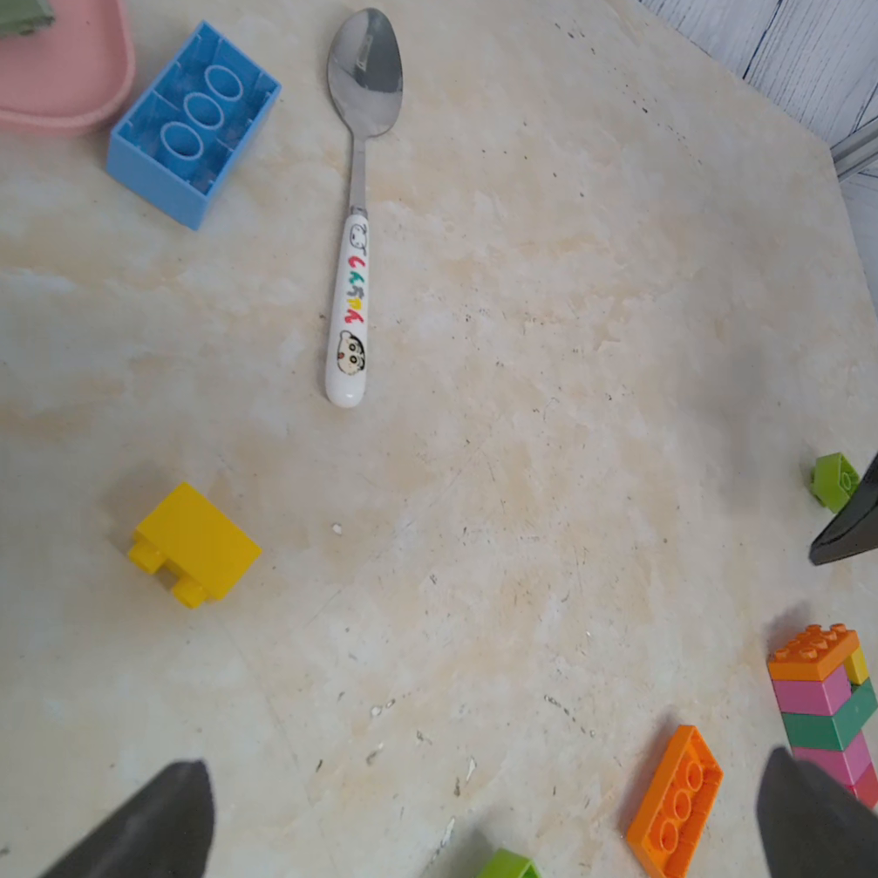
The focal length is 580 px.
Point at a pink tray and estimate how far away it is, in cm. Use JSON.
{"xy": [49, 83], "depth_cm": 19.6}
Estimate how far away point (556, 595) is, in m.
0.283
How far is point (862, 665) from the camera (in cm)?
38.6
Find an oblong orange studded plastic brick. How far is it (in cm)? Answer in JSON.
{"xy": [671, 817], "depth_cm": 27.5}
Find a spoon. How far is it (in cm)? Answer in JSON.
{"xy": [363, 69], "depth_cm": 26.9}
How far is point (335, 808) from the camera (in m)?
0.199
